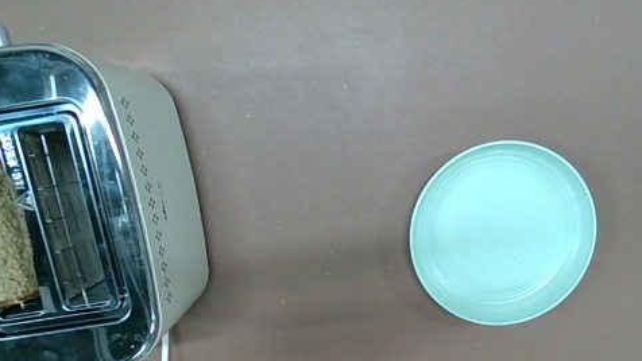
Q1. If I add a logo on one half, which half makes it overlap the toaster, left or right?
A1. Left

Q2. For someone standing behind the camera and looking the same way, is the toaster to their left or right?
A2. Left

